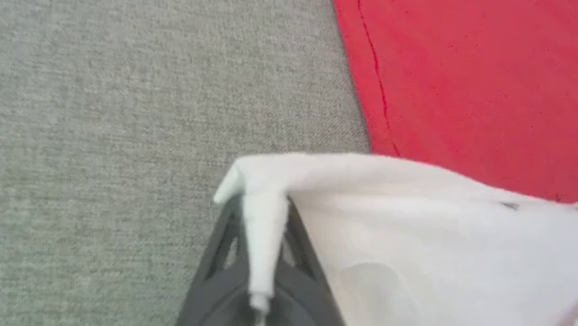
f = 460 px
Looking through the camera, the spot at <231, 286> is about 0.075 m away.
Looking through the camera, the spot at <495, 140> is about 0.185 m away.
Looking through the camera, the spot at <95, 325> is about 0.111 m away.
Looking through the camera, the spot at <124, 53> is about 0.143 m away.
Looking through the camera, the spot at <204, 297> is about 0.074 m away.
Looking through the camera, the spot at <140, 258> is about 0.120 m away.
